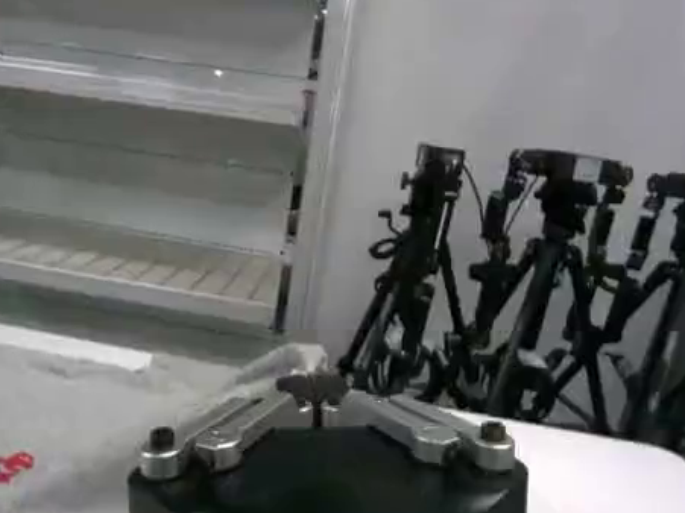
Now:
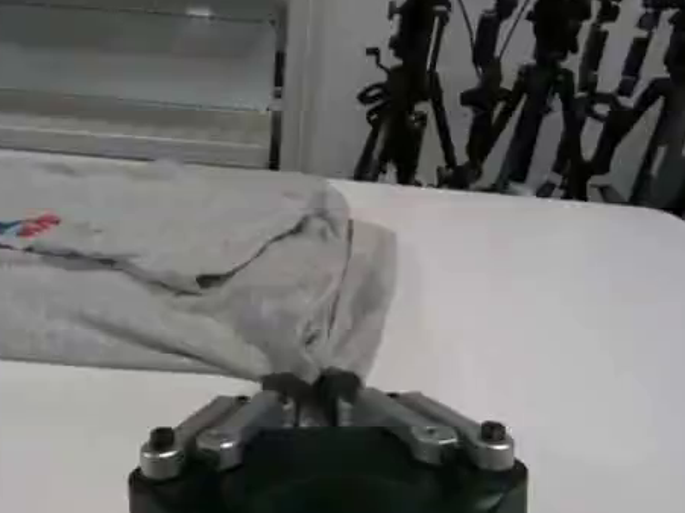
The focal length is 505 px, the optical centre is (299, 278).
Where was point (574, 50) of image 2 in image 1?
[582, 231]
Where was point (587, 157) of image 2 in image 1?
[598, 324]
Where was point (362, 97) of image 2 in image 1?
[373, 252]
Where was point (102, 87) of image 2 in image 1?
[125, 218]
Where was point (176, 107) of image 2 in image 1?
[193, 242]
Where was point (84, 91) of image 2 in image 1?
[107, 220]
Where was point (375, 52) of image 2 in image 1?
[387, 215]
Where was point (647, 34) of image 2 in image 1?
[653, 214]
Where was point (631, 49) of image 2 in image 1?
[638, 227]
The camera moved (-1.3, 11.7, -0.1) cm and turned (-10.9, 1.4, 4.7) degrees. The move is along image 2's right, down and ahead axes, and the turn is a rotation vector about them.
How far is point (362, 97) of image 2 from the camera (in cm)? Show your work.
Same point in image 1: (373, 252)
Lens distortion: small
Corrected for the turn = (373, 252) rotated by (10.9, -1.4, -4.7) degrees = (356, 148)
Shift in y = 148 - 97 = 51 px
Pixels from centre = 148 - 278 = -130 px
Depth = (focal length * move down - pixels from centre * move ahead) / shift = (505 * 11.7 - (-130) * (-0.1)) / 51 = (5908.5 - 13) / 51 = 5895.5 / 51 = 115.6 cm
